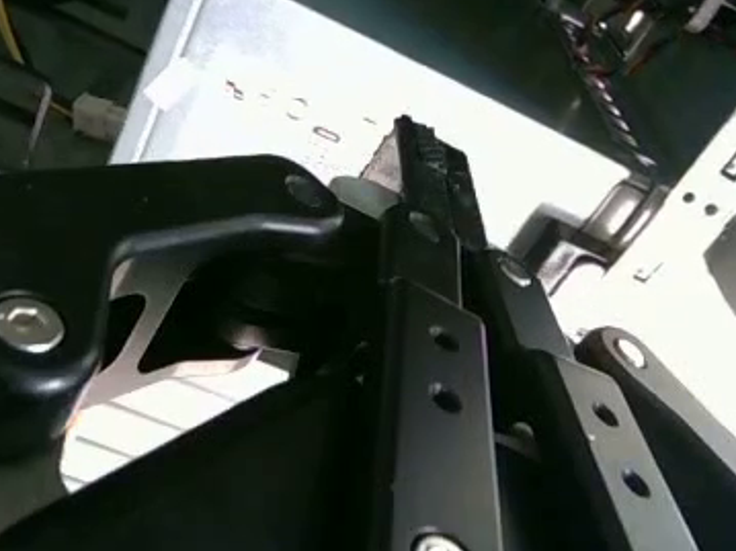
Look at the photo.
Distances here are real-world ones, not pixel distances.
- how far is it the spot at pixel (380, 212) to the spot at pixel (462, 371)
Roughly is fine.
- Around 5 cm
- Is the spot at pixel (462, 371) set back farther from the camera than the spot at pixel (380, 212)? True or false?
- False
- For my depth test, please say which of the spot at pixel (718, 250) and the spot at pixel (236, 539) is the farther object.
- The spot at pixel (718, 250)
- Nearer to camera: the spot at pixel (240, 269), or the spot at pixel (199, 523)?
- The spot at pixel (199, 523)
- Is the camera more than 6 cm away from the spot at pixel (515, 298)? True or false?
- True
